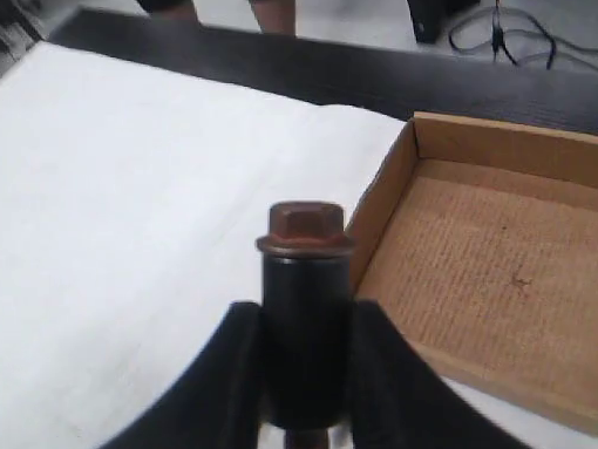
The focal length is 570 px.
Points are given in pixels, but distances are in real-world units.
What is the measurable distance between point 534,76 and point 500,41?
1.043 m

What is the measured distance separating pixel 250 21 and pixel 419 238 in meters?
1.616

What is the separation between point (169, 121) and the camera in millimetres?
529

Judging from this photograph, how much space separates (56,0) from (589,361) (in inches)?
101.87

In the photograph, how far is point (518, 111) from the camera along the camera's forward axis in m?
0.407

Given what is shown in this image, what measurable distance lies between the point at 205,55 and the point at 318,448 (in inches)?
20.23

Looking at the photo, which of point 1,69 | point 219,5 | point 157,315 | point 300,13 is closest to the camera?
point 157,315

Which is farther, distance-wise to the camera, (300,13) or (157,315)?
(300,13)

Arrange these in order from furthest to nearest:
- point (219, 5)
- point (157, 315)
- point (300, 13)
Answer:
1. point (219, 5)
2. point (300, 13)
3. point (157, 315)

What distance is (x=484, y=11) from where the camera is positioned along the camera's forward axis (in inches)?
59.96

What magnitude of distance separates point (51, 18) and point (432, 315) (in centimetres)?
241.4

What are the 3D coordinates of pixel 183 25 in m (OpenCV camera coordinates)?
(-0.126, -0.218, 0.618)

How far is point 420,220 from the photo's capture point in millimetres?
383

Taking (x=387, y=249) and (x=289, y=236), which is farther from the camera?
(x=387, y=249)

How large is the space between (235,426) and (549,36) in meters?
1.546

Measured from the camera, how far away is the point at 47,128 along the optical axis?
58.6cm

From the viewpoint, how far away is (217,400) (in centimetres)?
8.2

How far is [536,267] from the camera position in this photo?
340mm

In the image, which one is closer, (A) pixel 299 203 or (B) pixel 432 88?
(A) pixel 299 203

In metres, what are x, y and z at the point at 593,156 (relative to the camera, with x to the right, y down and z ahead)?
(0.173, -0.040, 0.337)

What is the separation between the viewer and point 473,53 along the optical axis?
1453 millimetres

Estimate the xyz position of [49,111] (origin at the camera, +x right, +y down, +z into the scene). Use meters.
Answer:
(-0.261, -0.118, 0.601)

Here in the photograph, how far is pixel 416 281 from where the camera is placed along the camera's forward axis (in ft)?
1.180
